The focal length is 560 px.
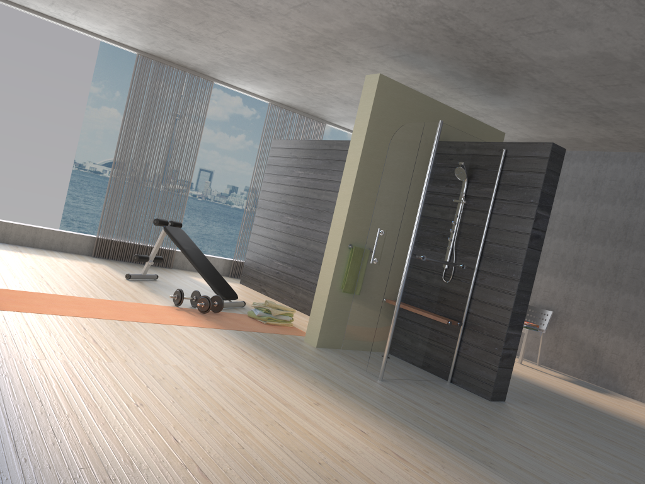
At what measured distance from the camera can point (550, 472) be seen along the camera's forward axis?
318 centimetres

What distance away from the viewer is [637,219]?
6.44 metres

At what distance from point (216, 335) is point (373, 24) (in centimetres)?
285

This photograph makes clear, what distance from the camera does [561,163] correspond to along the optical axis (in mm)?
4584

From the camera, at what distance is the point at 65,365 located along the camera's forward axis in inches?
121

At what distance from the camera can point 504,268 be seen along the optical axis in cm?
463

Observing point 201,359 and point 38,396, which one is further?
point 201,359

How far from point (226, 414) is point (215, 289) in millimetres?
3069

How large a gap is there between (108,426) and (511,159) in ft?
12.3

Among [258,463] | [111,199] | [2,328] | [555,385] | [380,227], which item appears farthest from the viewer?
[111,199]

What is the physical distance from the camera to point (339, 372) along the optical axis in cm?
432

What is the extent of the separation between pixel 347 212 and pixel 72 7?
3843 millimetres

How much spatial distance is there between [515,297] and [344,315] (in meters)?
1.52

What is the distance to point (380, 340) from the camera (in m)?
4.43

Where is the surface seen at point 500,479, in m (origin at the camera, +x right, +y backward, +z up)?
(0.92, -2.89, -1.23)

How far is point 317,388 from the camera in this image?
377 centimetres

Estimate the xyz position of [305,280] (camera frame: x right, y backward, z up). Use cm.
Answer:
(-20, -684, -47)

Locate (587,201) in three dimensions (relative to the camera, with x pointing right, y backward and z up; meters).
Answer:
(3.30, -6.96, 0.50)

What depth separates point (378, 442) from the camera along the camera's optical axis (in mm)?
3016

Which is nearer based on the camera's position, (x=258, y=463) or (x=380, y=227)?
(x=258, y=463)

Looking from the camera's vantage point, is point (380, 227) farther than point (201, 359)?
Yes

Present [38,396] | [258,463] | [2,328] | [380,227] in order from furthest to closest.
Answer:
[380,227]
[2,328]
[38,396]
[258,463]

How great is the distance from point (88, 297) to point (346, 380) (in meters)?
2.44
